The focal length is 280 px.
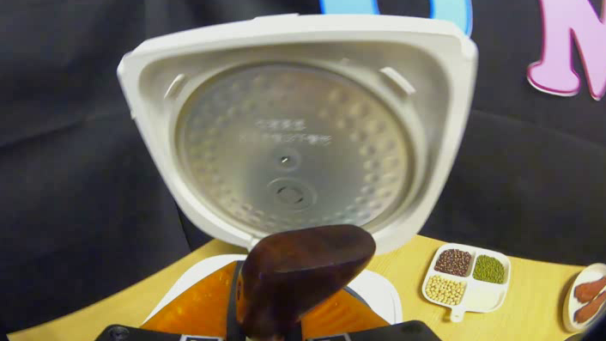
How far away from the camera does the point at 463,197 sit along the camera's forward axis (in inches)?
20.37

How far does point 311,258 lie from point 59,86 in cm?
90.0

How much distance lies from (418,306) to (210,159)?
0.397 m

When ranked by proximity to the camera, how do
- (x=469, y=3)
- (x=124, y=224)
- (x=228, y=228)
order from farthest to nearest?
(x=124, y=224), (x=469, y=3), (x=228, y=228)

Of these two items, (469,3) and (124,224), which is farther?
(124,224)

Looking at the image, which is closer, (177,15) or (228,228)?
(228,228)

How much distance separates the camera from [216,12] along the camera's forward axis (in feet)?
1.652

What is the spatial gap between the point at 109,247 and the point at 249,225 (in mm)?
922

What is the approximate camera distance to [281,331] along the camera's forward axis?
0.084 m

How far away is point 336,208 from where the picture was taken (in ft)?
0.723

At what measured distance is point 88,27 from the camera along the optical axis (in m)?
0.539

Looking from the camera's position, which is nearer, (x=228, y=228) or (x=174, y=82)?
(x=174, y=82)

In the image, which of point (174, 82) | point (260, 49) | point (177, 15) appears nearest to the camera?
point (260, 49)

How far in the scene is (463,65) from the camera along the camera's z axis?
11.8 centimetres

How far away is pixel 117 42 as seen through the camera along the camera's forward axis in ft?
2.019

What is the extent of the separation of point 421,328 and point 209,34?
0.192 meters

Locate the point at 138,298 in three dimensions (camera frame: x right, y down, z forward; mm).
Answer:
(-288, 283, 396)

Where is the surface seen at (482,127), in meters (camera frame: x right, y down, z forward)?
(0.344, -0.078, 0.437)

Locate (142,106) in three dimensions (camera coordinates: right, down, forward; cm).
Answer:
(-11.6, -5.1, 17.2)

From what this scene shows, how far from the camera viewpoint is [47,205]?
59.7 centimetres

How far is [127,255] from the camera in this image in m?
0.906

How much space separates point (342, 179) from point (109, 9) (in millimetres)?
903

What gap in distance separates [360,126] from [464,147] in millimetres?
415
